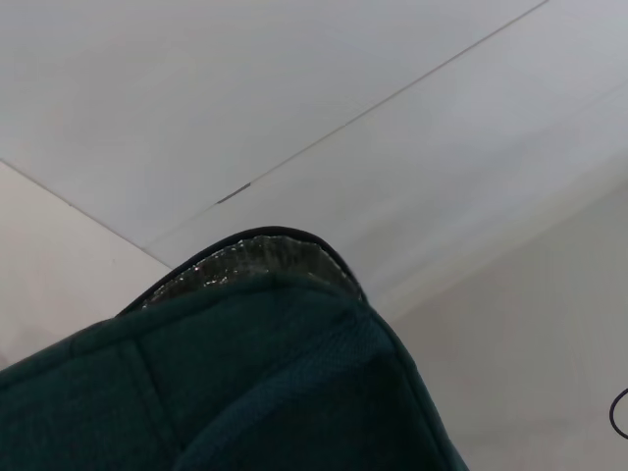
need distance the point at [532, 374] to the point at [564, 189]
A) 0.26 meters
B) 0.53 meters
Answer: B)
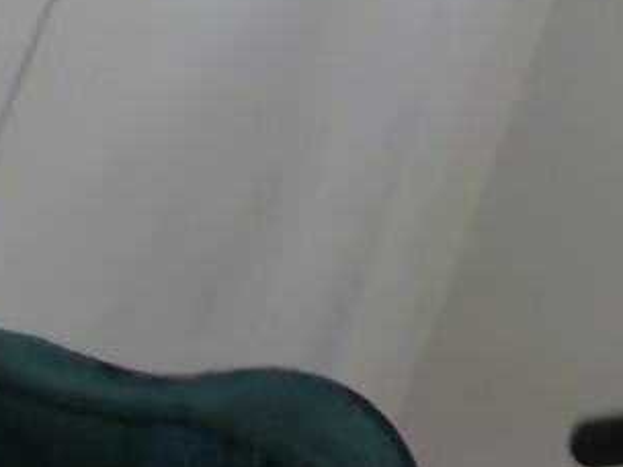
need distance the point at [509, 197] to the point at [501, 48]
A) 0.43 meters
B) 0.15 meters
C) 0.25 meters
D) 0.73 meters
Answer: C)
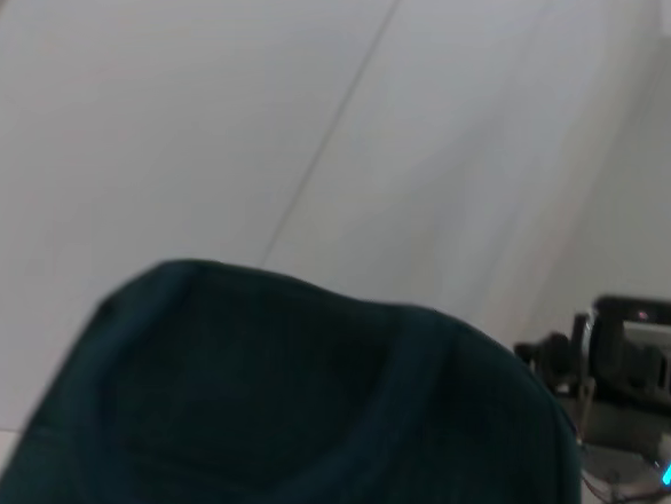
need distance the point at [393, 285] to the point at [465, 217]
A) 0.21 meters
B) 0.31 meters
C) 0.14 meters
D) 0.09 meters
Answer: A)
